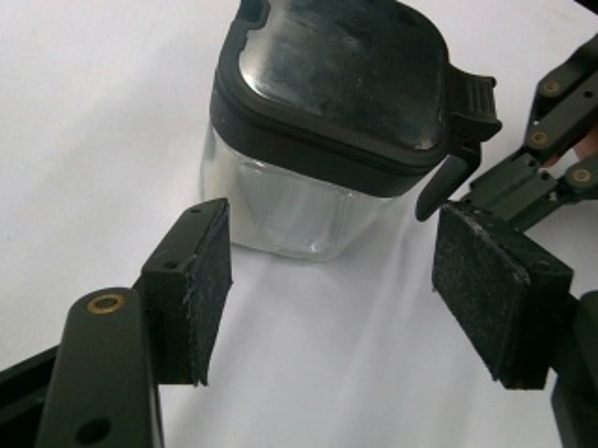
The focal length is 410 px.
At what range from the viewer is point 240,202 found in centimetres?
15.6

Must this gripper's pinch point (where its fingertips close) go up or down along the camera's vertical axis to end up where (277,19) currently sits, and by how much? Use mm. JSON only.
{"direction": "up", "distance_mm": 71}

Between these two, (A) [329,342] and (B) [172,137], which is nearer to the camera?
(A) [329,342]

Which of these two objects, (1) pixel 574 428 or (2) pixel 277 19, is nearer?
(1) pixel 574 428

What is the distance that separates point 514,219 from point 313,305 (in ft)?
0.288

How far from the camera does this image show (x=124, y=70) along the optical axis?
20.3 cm

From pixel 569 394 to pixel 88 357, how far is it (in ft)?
0.248

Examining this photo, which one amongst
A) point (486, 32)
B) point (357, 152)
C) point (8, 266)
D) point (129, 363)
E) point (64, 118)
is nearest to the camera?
point (129, 363)

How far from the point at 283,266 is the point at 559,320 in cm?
12.2

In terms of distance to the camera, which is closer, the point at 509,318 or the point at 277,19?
the point at 509,318

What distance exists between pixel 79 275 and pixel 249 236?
68mm

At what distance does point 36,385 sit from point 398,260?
0.165 metres

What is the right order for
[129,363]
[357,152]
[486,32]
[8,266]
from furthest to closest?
[486,32] → [8,266] → [357,152] → [129,363]

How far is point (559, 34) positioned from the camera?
0.345 metres

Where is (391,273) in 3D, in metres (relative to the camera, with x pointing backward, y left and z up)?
(-0.196, -0.044, -0.024)

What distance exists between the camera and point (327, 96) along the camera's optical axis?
0.119m

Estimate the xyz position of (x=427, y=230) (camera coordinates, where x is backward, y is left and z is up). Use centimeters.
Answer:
(-21.4, -6.7, -0.3)

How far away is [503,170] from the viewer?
163 mm

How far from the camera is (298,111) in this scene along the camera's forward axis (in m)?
0.113

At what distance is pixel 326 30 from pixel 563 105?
10.1 centimetres

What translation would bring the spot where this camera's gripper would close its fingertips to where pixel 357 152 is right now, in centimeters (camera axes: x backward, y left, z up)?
(-0.4, -0.8, 2.7)

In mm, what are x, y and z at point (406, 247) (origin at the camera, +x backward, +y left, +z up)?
(-206, -54, -12)

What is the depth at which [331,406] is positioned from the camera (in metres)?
0.161

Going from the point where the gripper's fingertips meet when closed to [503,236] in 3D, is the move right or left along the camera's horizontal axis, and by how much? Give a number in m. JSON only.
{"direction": "right", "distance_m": 0.033}

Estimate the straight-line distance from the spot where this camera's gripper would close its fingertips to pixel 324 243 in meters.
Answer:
0.061

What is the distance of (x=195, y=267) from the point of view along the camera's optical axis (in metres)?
0.076

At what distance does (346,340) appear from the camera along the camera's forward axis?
17.5 cm
